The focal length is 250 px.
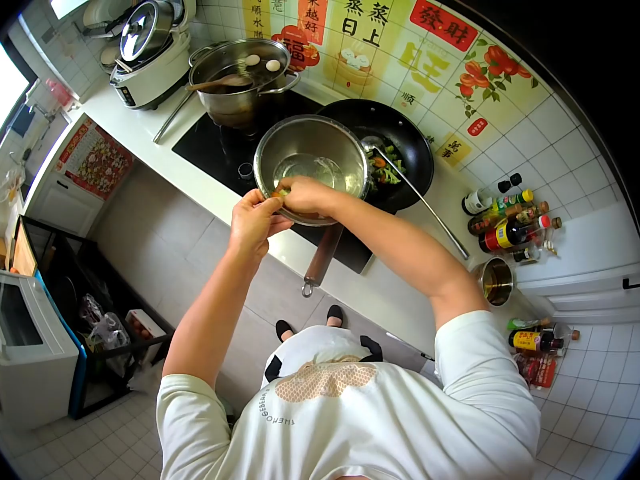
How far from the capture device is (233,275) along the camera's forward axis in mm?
303

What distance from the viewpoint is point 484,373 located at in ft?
0.581

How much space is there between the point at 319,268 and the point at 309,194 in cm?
13.5

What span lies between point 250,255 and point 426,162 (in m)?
0.502

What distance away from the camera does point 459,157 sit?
635mm

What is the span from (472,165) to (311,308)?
1057mm

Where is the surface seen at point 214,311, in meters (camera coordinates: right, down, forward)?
(-0.136, 0.092, 0.288)

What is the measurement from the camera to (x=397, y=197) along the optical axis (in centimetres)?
61.3

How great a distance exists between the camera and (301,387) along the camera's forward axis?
274mm

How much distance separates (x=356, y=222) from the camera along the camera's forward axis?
1.105 ft

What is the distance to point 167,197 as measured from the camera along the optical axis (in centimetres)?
124.5

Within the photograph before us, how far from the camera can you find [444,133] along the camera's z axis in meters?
0.604

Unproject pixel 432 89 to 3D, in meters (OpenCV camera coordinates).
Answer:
(0.291, -0.390, 0.500)

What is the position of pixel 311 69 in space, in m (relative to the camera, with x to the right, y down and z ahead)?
(-0.026, -0.561, 0.667)

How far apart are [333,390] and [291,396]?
0.053 meters

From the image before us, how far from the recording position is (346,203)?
337 millimetres

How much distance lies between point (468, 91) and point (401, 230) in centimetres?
45.3
